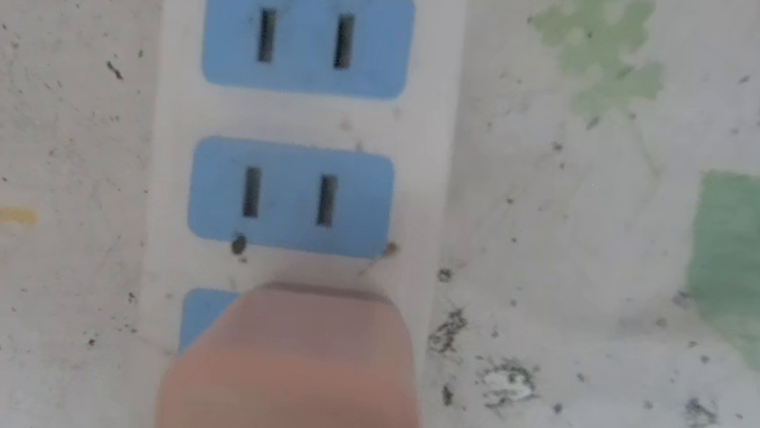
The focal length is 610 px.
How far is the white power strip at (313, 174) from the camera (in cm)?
10.3
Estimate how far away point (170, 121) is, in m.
0.103
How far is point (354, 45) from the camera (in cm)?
9.7
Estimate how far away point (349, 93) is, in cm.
9.8
